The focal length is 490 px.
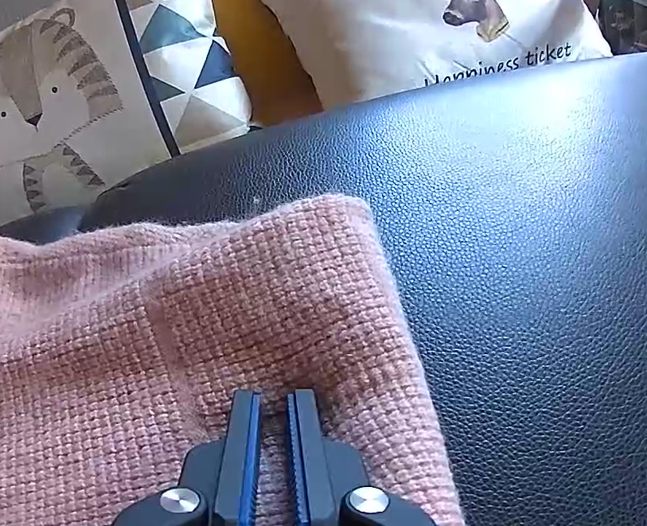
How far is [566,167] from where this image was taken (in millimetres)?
211

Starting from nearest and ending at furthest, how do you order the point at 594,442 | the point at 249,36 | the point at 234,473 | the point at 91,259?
the point at 234,473 < the point at 594,442 < the point at 91,259 < the point at 249,36

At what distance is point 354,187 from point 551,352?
0.380ft

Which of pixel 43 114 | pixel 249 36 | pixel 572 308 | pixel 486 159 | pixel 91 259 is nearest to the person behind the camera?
pixel 572 308

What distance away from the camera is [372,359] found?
0.12 metres

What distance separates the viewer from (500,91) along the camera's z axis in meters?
0.27

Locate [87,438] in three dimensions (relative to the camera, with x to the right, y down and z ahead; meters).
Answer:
(-0.067, 0.051, 0.122)

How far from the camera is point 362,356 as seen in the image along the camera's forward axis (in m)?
0.12

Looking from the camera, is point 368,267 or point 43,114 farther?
point 43,114

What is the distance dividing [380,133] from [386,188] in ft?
0.17

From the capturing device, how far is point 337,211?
0.15m

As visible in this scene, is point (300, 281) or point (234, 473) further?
point (300, 281)

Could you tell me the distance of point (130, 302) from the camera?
0.15 m

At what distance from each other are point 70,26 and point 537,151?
59.8 centimetres

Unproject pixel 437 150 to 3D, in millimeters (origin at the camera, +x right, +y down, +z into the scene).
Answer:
(57, -55, 233)

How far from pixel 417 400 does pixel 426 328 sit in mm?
47

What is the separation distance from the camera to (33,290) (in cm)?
18.4

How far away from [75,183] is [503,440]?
0.61 meters

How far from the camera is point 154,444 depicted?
0.12 m

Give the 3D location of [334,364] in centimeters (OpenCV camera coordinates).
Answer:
(0.3, 2.6, 12.6)

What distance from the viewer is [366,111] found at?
0.27 meters

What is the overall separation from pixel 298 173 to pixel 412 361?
0.445 feet
